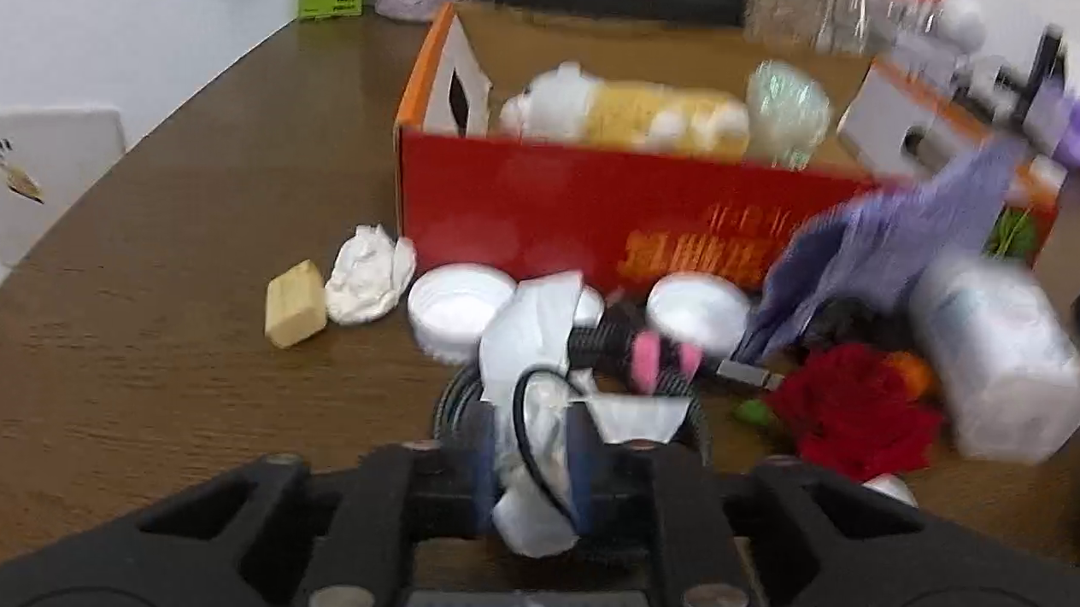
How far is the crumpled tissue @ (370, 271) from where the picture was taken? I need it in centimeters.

23.7 cm

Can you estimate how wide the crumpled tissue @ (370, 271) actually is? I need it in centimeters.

2.9 cm

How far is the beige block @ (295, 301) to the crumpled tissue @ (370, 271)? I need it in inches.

1.2 in

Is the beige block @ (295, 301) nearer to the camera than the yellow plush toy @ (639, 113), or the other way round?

the beige block

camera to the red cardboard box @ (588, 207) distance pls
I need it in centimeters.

23.7 cm

